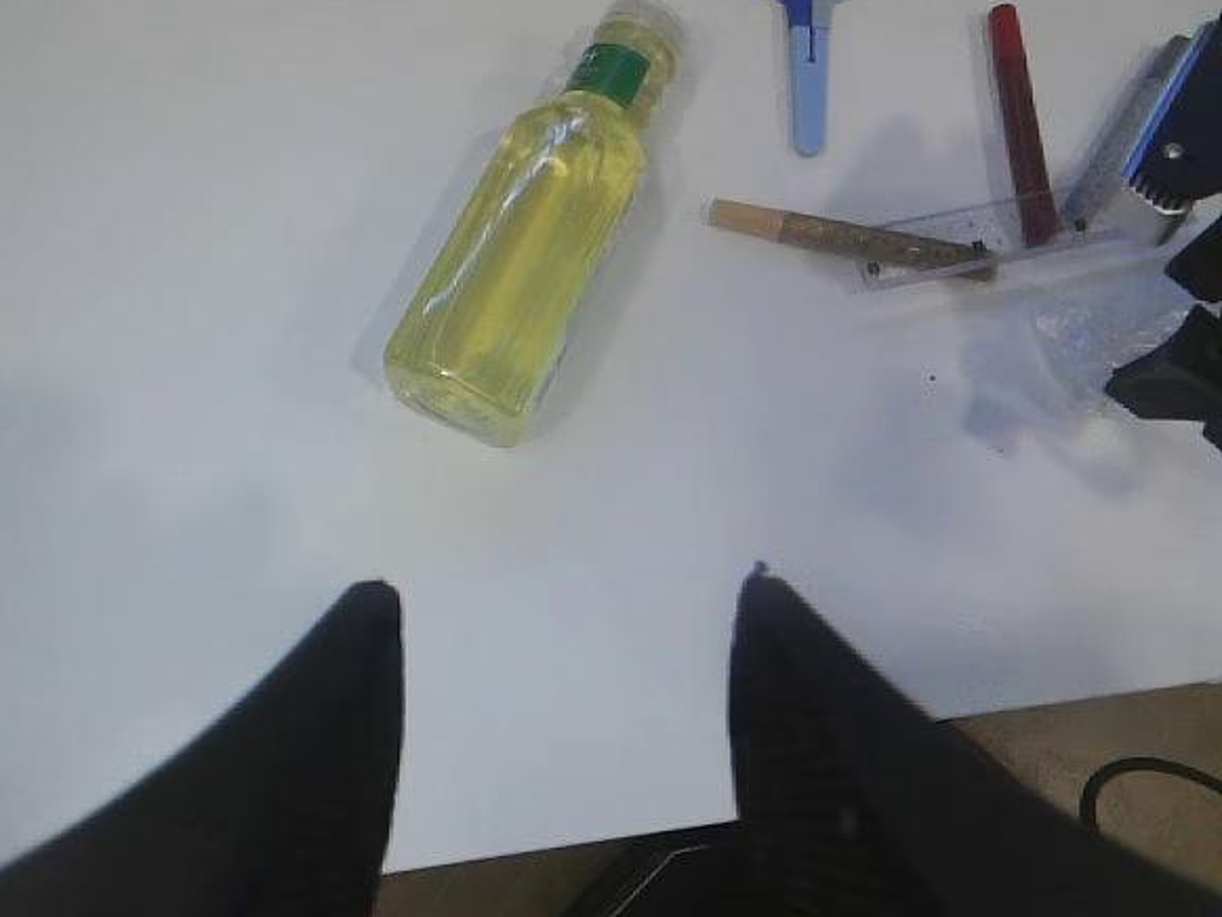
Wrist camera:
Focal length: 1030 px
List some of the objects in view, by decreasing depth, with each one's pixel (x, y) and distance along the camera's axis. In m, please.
- clear plastic ruler: [993, 230], 0.471 m
- dark red pen: [1040, 221], 0.470 m
- clear plastic bag: [1086, 331], 0.464 m

